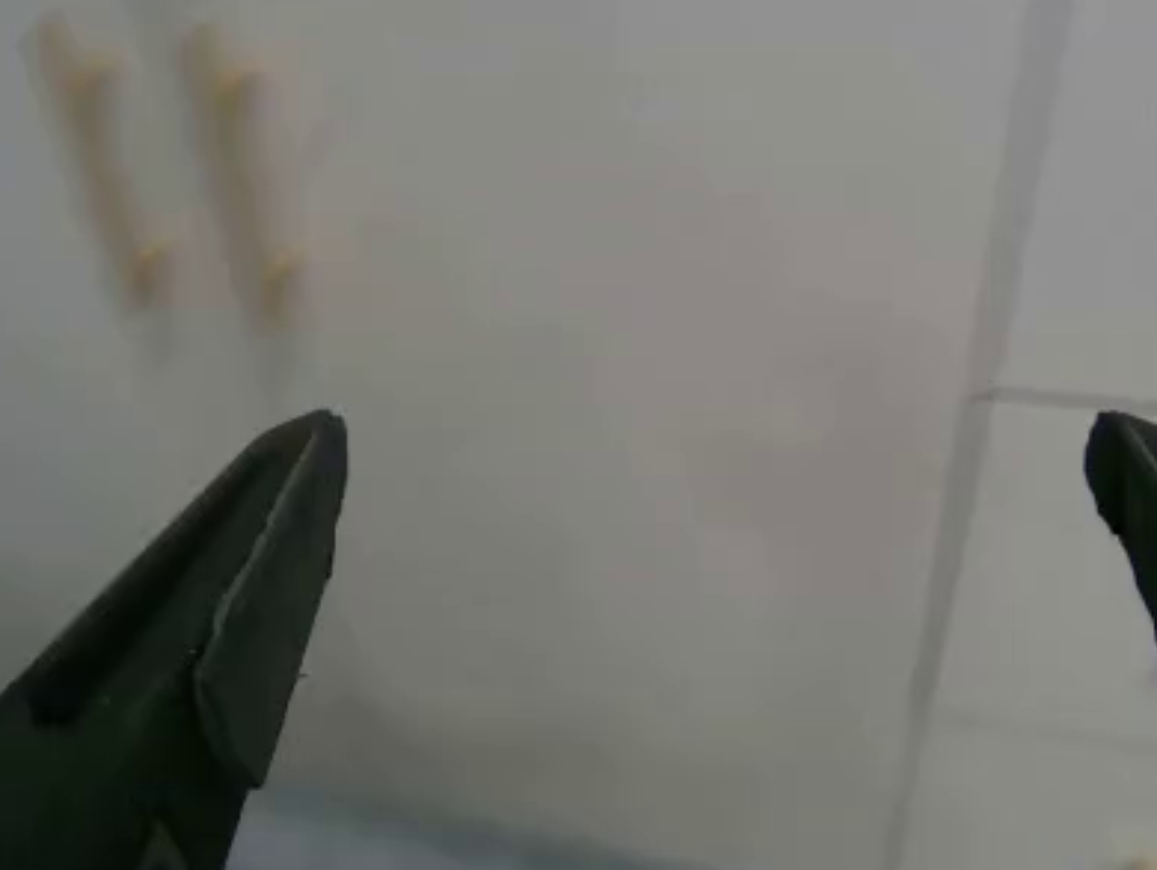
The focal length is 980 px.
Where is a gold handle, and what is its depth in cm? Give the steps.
Pixel: (78, 75)
Endpoints: (58, 16), (155, 287)
Apparent span = √((155 − 58)² + (287 − 16)²) = 288 px
True span ≈ 14.3 cm
Depth = focal length × true span / apparent span = 980 × 14.3 / 288 = 48.7 cm
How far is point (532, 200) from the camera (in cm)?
47.6
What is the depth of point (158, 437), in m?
0.63
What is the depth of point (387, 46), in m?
0.44
